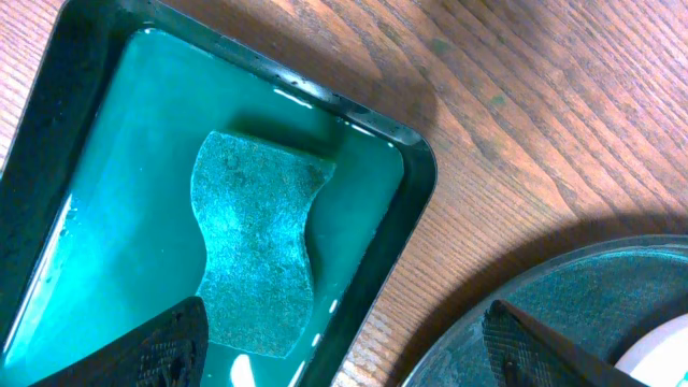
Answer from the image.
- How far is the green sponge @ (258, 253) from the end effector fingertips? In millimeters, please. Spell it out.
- one hundred one millimetres
